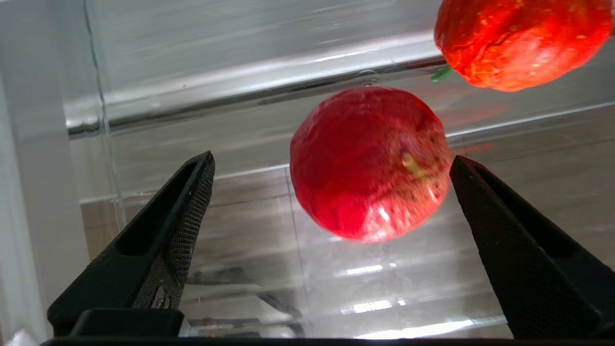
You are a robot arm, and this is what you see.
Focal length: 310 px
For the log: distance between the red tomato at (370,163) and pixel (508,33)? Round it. ~9 cm
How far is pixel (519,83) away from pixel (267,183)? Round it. ~19 cm
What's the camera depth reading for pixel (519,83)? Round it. ~16 cm
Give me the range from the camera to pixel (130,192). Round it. ~27 cm
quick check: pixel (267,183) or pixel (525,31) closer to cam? pixel (525,31)
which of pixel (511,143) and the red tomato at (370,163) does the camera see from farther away pixel (511,143)
